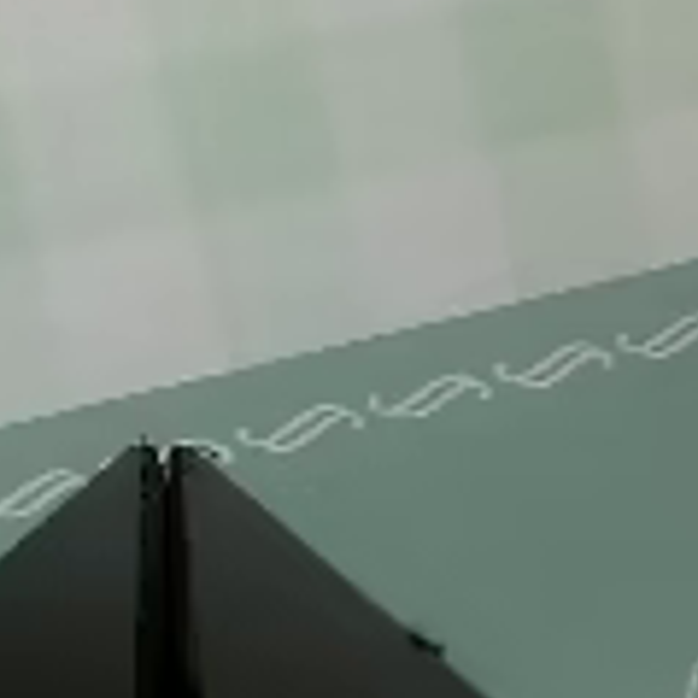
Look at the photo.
**How much distance separates the camera from point [677, 307]? Roughly is fine.**
About 39 cm

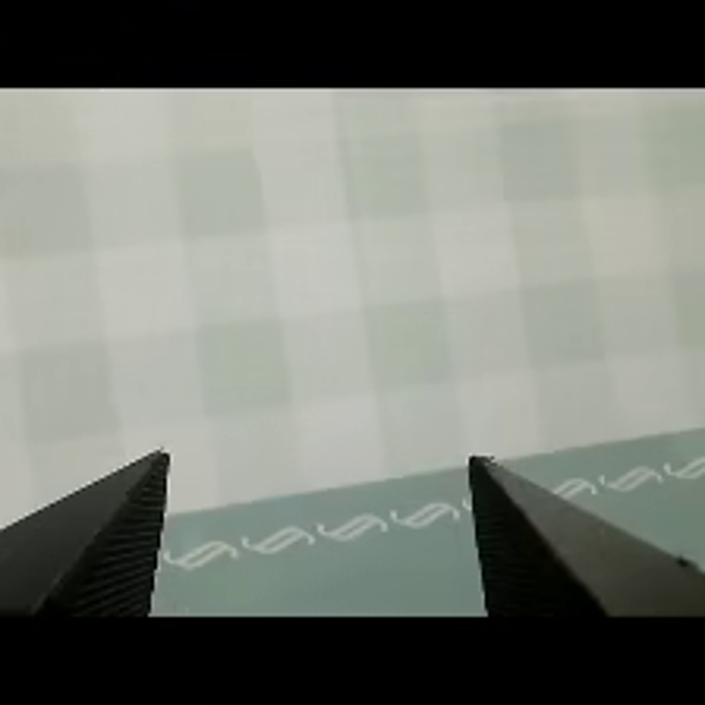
**How much distance separates the camera from point [187, 372]? Roughly is fine.**
About 34 cm

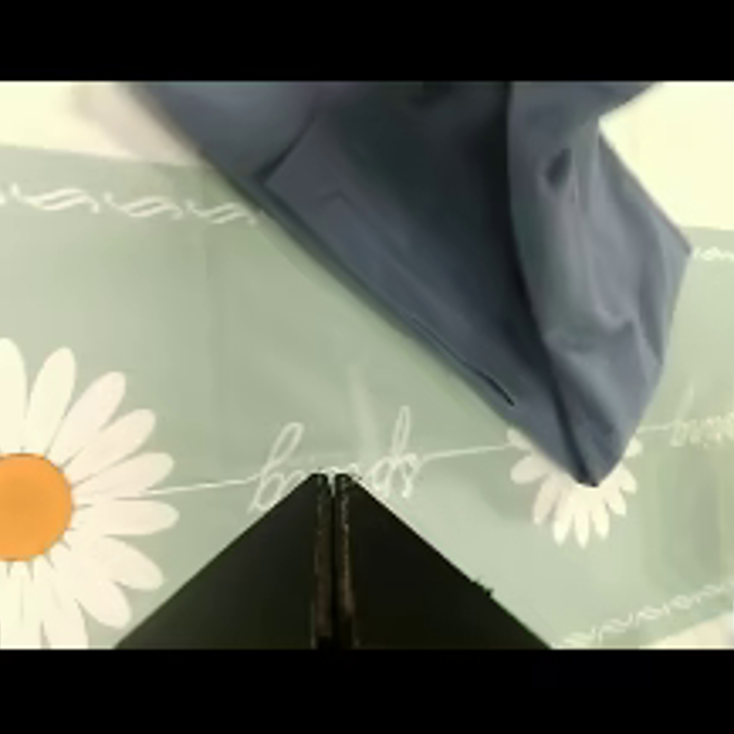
**How much distance separates the camera from point [42, 113]? Roughly is fine.**
About 30 cm

